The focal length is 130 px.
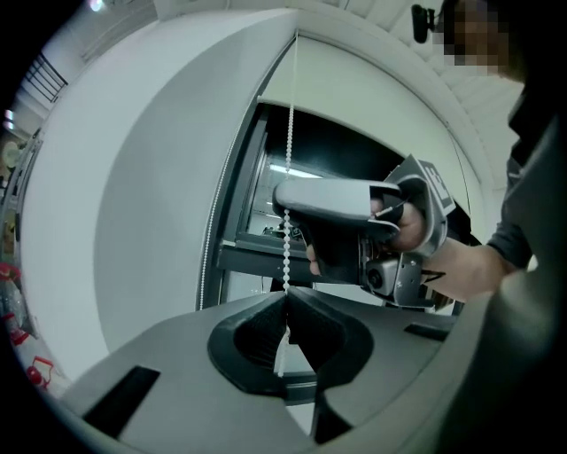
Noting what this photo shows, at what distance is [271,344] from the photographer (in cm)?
7.7

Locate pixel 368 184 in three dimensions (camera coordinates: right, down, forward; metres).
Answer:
(0.064, -0.031, 0.088)

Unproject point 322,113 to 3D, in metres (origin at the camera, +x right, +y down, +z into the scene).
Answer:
(0.118, -0.350, 0.331)

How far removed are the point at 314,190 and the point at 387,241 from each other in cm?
8.5

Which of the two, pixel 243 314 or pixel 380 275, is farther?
pixel 380 275

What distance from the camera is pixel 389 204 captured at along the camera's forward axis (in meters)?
0.086

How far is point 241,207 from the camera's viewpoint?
1.115 feet

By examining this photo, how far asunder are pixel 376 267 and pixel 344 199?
0.064 metres

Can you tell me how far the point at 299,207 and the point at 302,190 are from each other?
0.53 inches

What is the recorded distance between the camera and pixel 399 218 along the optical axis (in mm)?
89

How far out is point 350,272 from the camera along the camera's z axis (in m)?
0.132

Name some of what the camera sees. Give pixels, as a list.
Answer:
- chain [290,132]
- white roller blind [371,102]

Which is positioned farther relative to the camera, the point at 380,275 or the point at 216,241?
the point at 216,241

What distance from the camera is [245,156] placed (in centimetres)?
35.3

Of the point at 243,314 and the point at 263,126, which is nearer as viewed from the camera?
the point at 243,314

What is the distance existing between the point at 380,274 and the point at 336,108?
0.501 meters

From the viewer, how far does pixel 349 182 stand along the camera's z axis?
9.1cm

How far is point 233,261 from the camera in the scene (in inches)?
13.25
